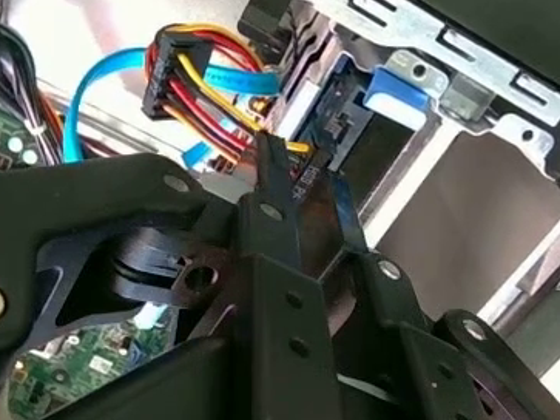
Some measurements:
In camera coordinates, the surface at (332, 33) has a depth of twenty centimetres.
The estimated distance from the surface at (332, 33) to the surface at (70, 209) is thirteen centimetres.
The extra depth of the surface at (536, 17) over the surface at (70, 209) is five centimetres.
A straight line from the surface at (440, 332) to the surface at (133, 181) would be six centimetres long.
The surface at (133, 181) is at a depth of ten centimetres.
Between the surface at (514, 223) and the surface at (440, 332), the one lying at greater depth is the surface at (514, 223).
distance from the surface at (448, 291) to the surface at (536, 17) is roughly fourteen centimetres
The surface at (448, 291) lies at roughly twenty-five centimetres from the camera.
